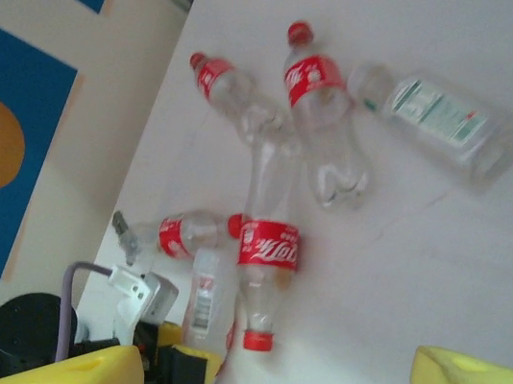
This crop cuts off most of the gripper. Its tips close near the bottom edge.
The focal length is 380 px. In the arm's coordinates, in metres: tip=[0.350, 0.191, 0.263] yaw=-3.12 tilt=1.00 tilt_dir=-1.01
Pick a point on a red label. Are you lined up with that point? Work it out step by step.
Red label: pixel (315, 72)
Going straight down, the gripper lands at: (487, 366)
Offset right in the picture ≈ -0.100 m
Offset up in the picture ≈ 0.283 m
Picture right, in the arm's axes = (cos(yaw), sin(yaw)) = (cos(-3.12), sin(-3.12)) = (-1.000, -0.022)
Picture up, in the arm's axes = (-sin(yaw), cos(yaw)) = (0.022, -1.000)
Move = offset right × picture right + offset up × picture up = -0.100 × (-1.000, -0.022) + 0.283 × (0.022, -1.000) = (0.106, -0.281) m
Target = tip + move = (0.350, 0.191) + (0.106, -0.281) = (0.456, -0.090) m
Distance to move = √(0.106² + (-0.281)²) = 0.300 m
Lined up (within 0.02 m)? 0.300 ≥ 0.02, so no
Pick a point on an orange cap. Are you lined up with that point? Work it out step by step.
Orange cap: pixel (300, 34)
Going straight down, the gripper lands at: (487, 366)
Offset right in the picture ≈ -0.127 m
Offset up in the picture ≈ 0.366 m
Picture right, in the arm's axes = (cos(yaw), sin(yaw)) = (cos(-3.12), sin(-3.12)) = (-1.000, -0.022)
Picture up, in the arm's axes = (-sin(yaw), cos(yaw)) = (0.022, -1.000)
Move = offset right × picture right + offset up × picture up = -0.127 × (-1.000, -0.022) + 0.366 × (0.022, -1.000) = (0.135, -0.363) m
Target = tip + move = (0.350, 0.191) + (0.135, -0.363) = (0.485, -0.172) m
Distance to move = √(0.135² + (-0.363)²) = 0.387 m
Lined up (within 0.02 m)? 0.387 ≥ 0.02, so no
